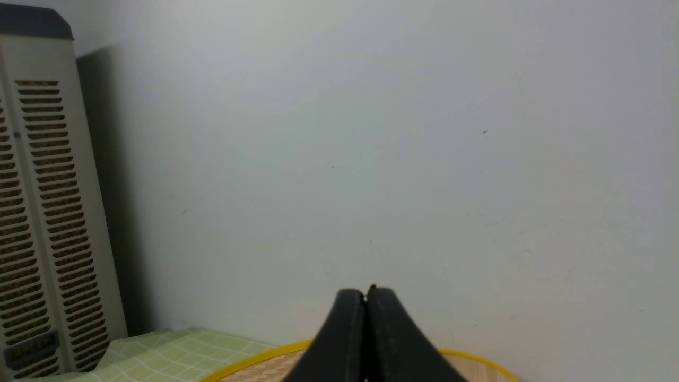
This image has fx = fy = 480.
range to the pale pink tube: pale pink tube not found
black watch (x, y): not visible
beige slatted appliance (x, y): [36, 212]
